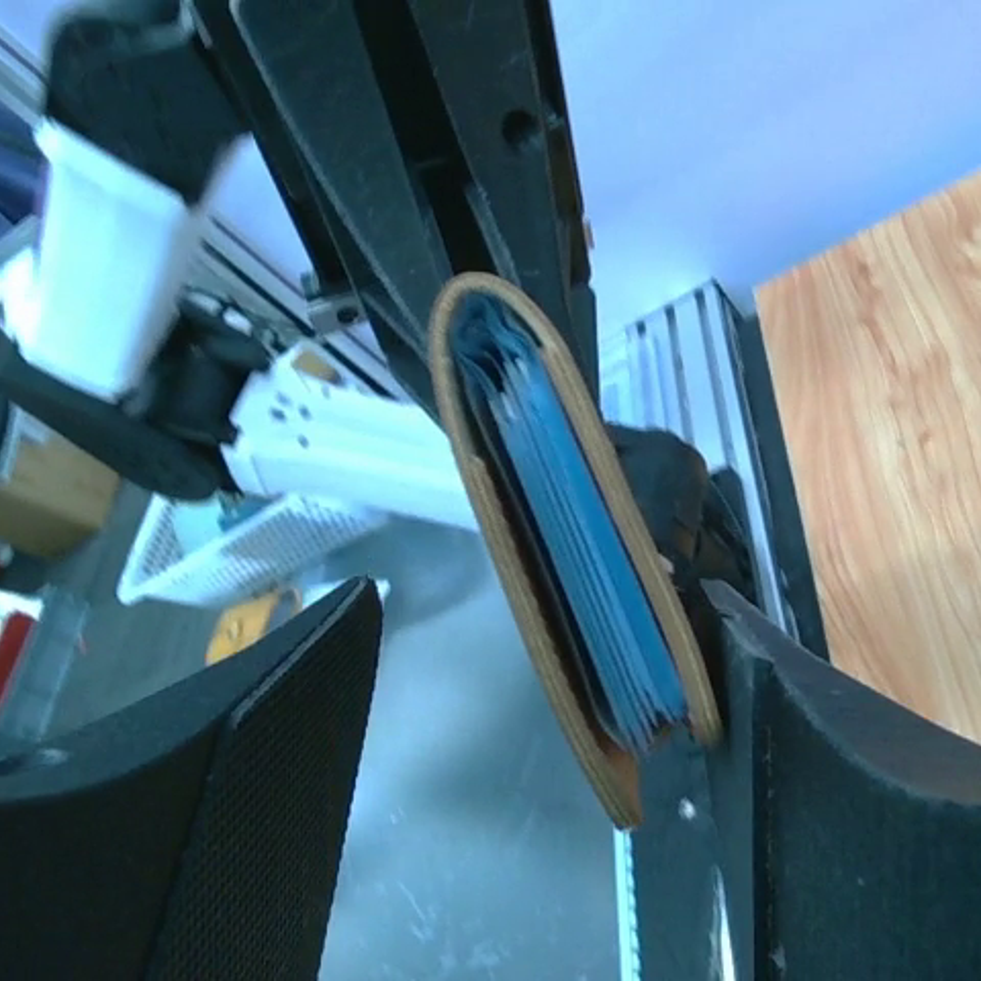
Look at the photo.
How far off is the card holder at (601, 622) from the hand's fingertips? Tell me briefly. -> 3.8 centimeters away.
